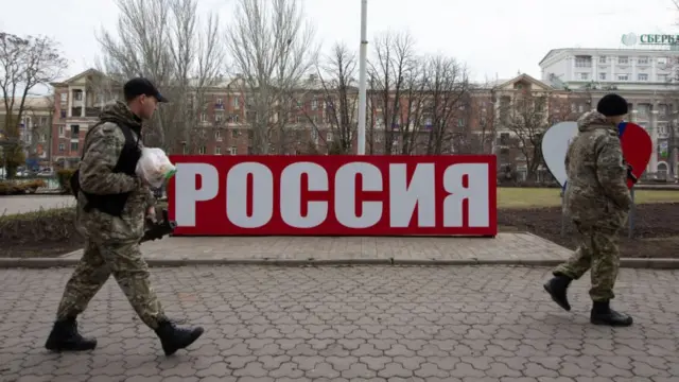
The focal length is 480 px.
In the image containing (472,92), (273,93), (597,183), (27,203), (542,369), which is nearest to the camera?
(542,369)

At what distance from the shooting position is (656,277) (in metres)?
6.61

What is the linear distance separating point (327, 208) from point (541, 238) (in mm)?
4343

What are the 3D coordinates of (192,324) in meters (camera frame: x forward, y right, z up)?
(4.52, -1.37, -1.24)

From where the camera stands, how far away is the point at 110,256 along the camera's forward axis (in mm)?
3461

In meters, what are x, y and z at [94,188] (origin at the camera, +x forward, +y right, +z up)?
(3.32, -1.68, 0.02)

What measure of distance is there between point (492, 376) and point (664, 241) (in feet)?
25.2

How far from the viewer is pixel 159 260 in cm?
741

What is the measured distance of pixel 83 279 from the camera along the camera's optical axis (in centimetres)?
368

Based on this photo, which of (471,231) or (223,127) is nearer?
(471,231)

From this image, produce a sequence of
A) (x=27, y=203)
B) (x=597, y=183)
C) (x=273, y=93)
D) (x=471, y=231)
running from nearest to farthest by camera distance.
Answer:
(x=597, y=183) → (x=471, y=231) → (x=27, y=203) → (x=273, y=93)

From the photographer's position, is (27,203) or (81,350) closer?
(81,350)

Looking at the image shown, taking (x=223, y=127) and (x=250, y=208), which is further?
(x=223, y=127)

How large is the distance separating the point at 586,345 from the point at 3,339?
15.8 feet

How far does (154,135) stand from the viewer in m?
36.6

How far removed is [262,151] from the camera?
37344mm

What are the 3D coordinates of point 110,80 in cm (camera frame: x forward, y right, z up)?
(3634, -1717, 832)

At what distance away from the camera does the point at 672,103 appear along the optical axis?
49.7 metres

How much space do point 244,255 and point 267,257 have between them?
46cm

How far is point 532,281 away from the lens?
6.31 meters

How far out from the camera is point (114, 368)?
3441 mm

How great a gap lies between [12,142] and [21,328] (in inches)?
1506

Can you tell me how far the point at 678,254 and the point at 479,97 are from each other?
5482 centimetres
